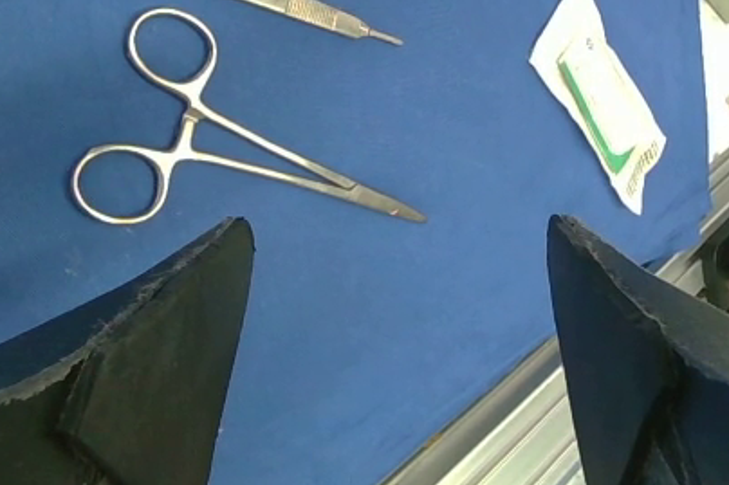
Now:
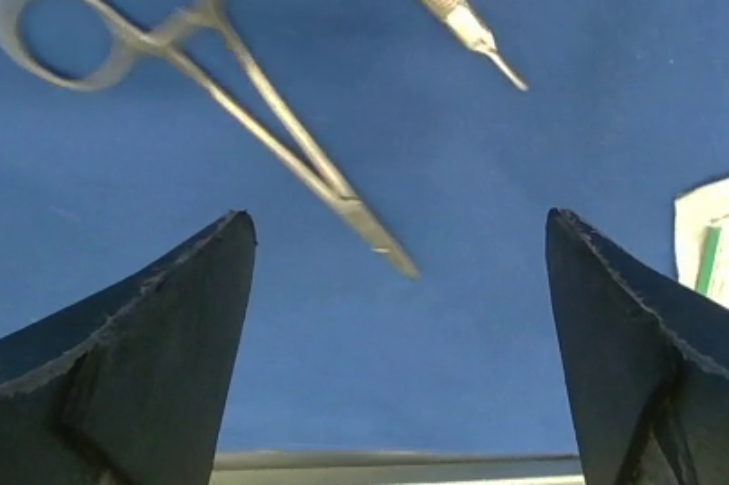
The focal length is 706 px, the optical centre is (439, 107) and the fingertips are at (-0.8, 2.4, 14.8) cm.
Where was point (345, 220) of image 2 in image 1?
[359, 203]
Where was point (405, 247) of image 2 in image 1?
[404, 202]
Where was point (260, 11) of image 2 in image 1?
[225, 91]
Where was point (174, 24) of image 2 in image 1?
[182, 132]
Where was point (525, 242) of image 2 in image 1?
[470, 148]
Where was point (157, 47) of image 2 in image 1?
[180, 155]
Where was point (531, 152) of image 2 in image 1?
[432, 83]
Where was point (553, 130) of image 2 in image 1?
[434, 60]
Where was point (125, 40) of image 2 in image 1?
[160, 164]
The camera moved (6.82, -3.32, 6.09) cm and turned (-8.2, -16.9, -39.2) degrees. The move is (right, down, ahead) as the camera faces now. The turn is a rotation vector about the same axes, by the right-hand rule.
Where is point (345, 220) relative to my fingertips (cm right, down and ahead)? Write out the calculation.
Match in image 1: (359, 203)
Lens distortion: small
With the camera's turn undone = (359, 203) rotated by (8.2, 16.9, 39.2) degrees = (544, 106)
Parallax in x = 544 - 345 = 199 px
Pixels from centre = 544 - 439 = 105 px
Depth = (focal length · move right - pixels from centre · move ahead) / parallax = (706 · 6.82 - 105 · 6.09) / 199 = (4814.92 - 639.45) / 199 = 4175.47 / 199 = 21.0 cm
Right of the camera = (x - centre x) · depth / focal length = (345 - 439) · 21.0 / 706 = -2.8 cm
Down from the camera = (y - centre y) · depth / focal length = (220 - 107) · 21.0 / 706 = 3.4 cm
Offset = (right, down, depth) - fingertips = (-2.8, 3.4, 21.0) - (-0.8, 2.4, 14.8) = (-2.0, 1.0, 6.2) cm
Between the fingers? no
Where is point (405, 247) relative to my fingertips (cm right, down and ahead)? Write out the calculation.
Match in image 1: (404, 202)
Lens distortion: small
With the camera's turn undone = (404, 202) rotated by (8.2, 16.9, 39.2) degrees = (579, 134)
Parallax in x = 579 - 405 = 174 px
Pixels from centre = 579 - 439 = 140 px
Depth = (focal length · move right - pixels from centre · move ahead) / parallax = (706 · 6.82 - 140 · 6.09) / 174 = (4814.92 - 852.6) / 174 = 3962.32 / 174 = 22.8 cm
Right of the camera = (x - centre x) · depth / focal length = (405 - 439) · 22.8 / 706 = -1.1 cm
Down from the camera = (y - centre y) · depth / focal length = (247 - 107) · 22.8 / 706 = 4.5 cm
Offset = (right, down, depth) - fingertips = (-1.1, 4.5, 22.8) - (-0.8, 2.4, 14.8) = (-0.3, 2.1, 8.0) cm
Between the fingers? no
